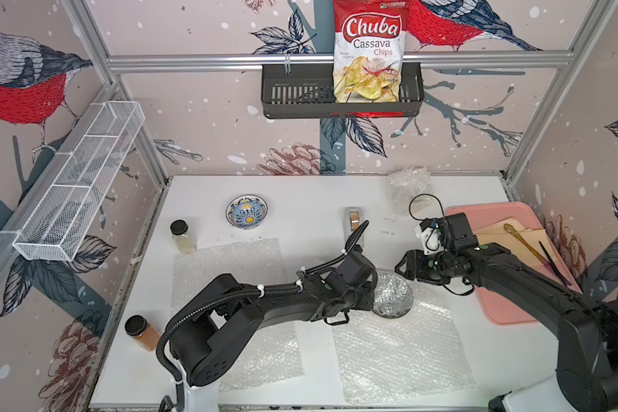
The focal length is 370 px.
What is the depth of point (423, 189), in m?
1.100
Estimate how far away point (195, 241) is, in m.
1.062
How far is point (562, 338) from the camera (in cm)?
46.4
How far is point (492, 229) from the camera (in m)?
1.075
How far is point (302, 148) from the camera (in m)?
1.201
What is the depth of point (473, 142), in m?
1.182
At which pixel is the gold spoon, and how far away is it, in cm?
(507, 226), 107.9 cm
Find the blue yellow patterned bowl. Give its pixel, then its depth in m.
(244, 211), 1.119 m
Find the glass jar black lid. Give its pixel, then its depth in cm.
(185, 244), 102.1 cm
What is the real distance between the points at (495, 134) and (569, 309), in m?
0.803
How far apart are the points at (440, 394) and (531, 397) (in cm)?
24.9
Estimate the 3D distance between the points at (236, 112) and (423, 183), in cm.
60.3
